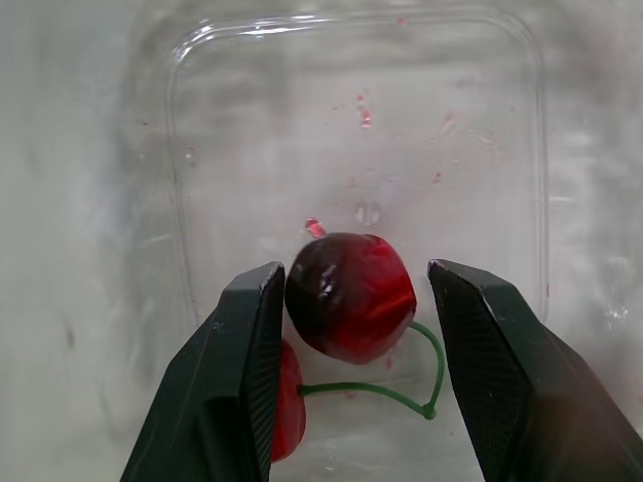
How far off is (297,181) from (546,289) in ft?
0.254

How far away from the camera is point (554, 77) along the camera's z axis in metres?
0.108

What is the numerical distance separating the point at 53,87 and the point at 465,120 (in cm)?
10.7

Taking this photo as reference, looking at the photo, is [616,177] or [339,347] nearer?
[339,347]

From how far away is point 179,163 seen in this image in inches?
4.26

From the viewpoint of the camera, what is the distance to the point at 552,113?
110 mm

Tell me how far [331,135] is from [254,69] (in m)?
0.027

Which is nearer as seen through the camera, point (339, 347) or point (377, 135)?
point (339, 347)

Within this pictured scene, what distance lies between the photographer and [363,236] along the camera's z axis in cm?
11.0

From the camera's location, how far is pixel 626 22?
10.7 centimetres

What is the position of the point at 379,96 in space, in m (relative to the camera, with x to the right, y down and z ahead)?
(0.016, -0.040, 0.111)

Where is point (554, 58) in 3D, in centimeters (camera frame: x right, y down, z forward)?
(6.3, -4.9, 10.8)

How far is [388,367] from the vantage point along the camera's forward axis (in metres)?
0.108

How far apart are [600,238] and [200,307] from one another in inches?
4.48

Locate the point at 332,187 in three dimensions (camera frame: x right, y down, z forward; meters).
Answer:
(0.003, -0.015, 0.111)

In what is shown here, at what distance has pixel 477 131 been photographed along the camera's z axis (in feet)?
0.370

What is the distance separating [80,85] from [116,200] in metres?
0.030

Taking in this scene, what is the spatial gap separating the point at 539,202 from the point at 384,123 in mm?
49

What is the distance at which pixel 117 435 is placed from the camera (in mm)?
109

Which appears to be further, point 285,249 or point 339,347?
point 285,249

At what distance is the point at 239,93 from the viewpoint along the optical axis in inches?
4.26
